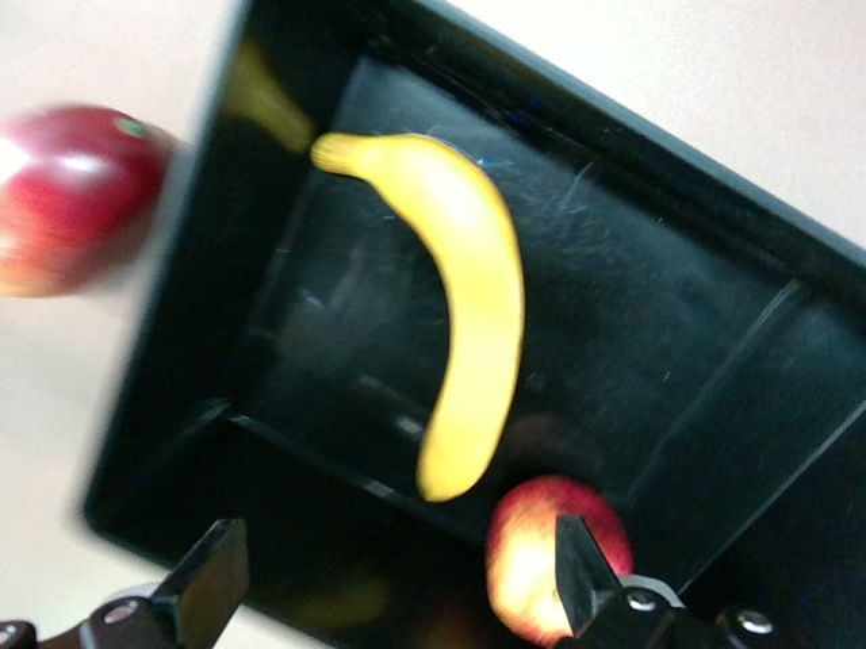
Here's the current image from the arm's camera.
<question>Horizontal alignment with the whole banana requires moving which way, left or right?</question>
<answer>Right.</answer>
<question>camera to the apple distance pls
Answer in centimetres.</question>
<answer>Around 25cm.</answer>
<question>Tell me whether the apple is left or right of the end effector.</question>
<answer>Right.</answer>
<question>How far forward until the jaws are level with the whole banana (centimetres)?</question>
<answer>Around 7cm.</answer>
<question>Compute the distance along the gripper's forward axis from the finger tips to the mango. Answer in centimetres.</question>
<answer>Around 6cm.</answer>
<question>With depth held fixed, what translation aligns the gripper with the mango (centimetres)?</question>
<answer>Left by 14cm; up by 11cm.</answer>
